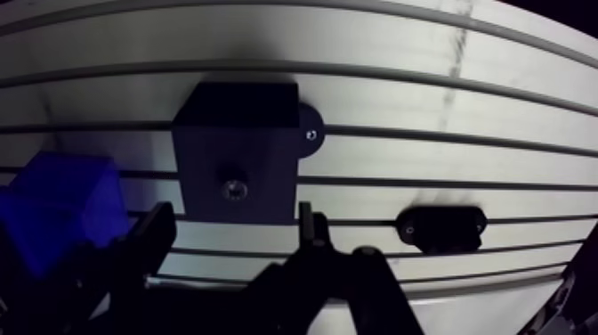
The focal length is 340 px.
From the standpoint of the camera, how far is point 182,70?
0.777ft

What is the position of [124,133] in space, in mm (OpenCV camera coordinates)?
(-146, -37, 262)

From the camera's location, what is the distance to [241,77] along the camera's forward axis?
0.784 ft

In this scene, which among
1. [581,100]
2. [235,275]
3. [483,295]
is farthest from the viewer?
[483,295]

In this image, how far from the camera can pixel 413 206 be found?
1.042 ft

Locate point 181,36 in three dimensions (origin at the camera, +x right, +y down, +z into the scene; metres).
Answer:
(-0.081, -0.099, 0.218)

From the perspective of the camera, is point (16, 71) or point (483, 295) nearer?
point (16, 71)

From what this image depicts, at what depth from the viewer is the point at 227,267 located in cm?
36.4

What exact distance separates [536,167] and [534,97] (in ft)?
0.268

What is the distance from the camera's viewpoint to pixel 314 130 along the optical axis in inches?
10.08

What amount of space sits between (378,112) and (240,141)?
0.395 feet

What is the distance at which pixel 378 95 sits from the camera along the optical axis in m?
0.250

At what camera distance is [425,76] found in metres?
0.246

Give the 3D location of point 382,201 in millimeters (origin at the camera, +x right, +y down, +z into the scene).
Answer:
(81, 23, 312)

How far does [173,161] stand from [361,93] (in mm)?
167

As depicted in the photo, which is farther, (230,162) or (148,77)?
(148,77)

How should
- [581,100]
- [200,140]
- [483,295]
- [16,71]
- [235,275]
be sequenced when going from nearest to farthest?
[200,140], [16,71], [581,100], [235,275], [483,295]

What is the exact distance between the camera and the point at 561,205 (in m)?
0.327

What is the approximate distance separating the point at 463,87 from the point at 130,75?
0.868 ft

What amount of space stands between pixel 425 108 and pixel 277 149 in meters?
0.135

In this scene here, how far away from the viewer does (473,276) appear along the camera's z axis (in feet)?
1.316

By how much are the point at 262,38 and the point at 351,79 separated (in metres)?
0.071

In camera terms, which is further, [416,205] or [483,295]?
[483,295]
